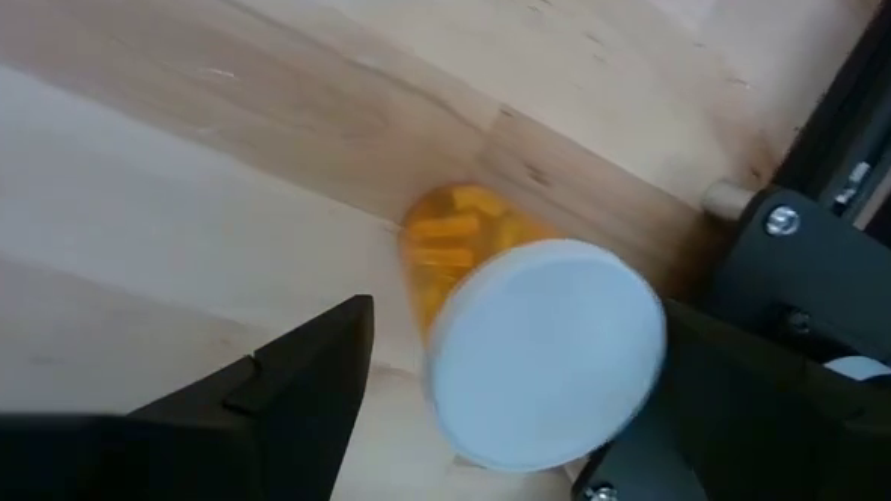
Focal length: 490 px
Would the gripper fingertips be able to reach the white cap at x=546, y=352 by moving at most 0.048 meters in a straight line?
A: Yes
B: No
A

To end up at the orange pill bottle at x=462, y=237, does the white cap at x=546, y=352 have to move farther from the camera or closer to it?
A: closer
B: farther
B

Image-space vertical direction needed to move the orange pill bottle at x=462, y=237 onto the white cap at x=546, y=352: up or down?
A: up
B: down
B

